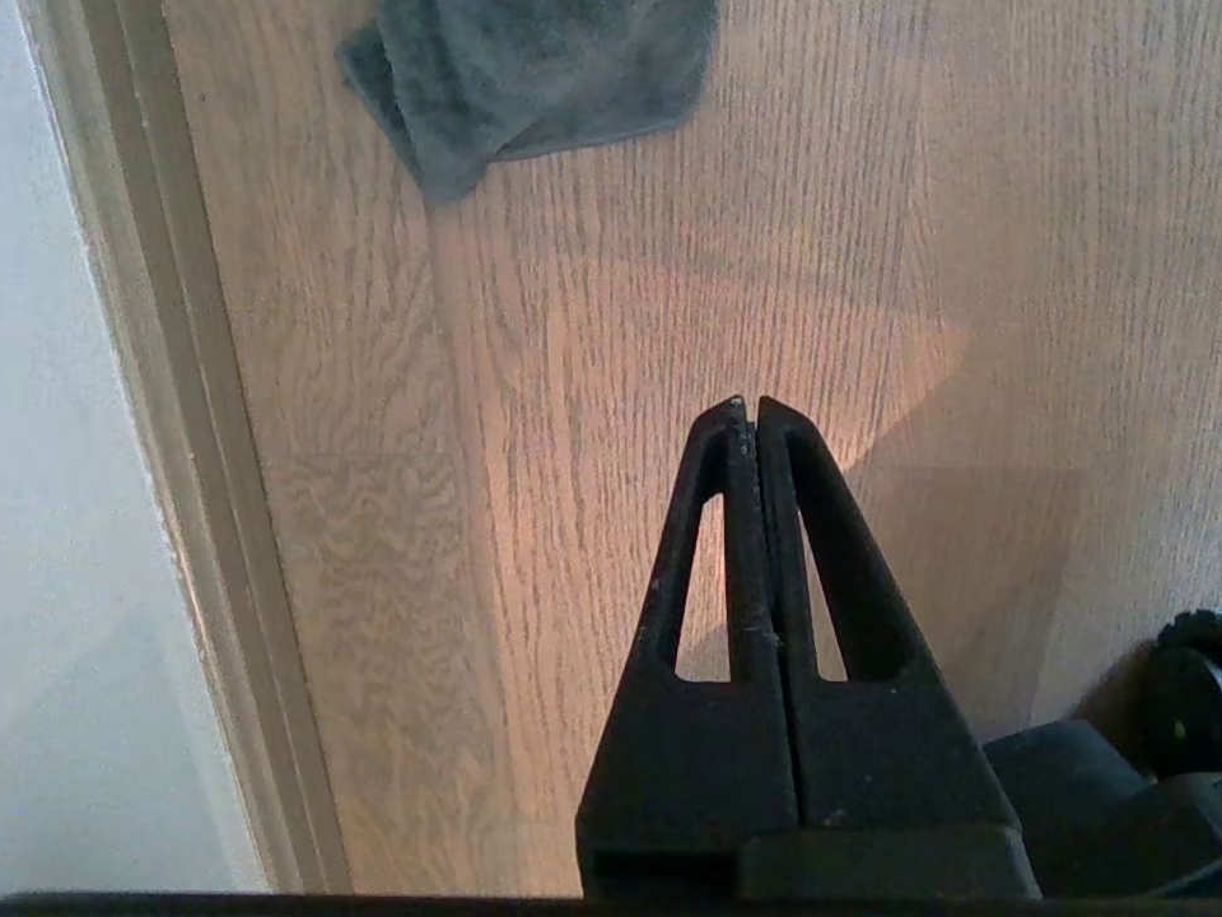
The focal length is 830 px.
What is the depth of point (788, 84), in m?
0.416
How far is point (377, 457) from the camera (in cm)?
49.6
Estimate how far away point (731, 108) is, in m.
0.420
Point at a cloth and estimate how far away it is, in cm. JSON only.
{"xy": [528, 77], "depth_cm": 38.7}
